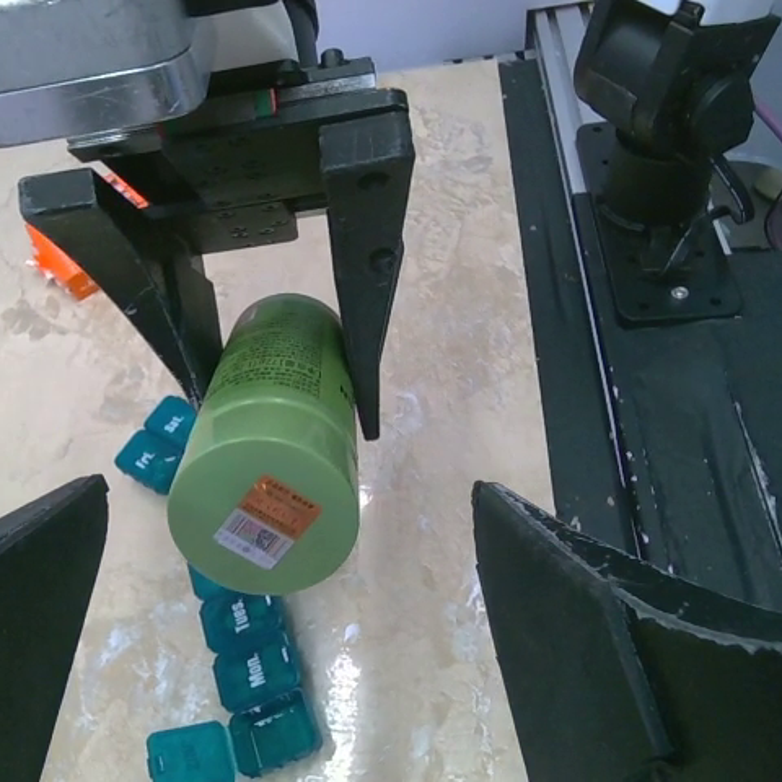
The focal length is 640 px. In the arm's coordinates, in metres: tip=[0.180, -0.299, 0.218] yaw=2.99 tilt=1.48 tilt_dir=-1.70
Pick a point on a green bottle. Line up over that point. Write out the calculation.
Green bottle: at (264, 500)
Where the gripper would land: (305, 529)
Offset right in the picture ≈ -0.009 m
Offset up in the picture ≈ 0.006 m
Picture right, in the arm's axes = (cos(yaw), sin(yaw)) = (cos(2.99), sin(2.99)) = (-0.989, 0.151)
Picture up, in the arm's axes = (-sin(yaw), cos(yaw)) = (-0.151, -0.989)
Move = offset right × picture right + offset up × picture up = -0.009 × (-0.989, 0.151) + 0.006 × (-0.151, -0.989) = (0.008, -0.007) m
Target = tip + move = (0.180, -0.299) + (0.008, -0.007) = (0.188, -0.306) m
Length of the move = √(0.008² + (-0.007)²) = 0.011 m
Lined up before the move (within 0.02 m)? 0.011 < 0.02, so yes
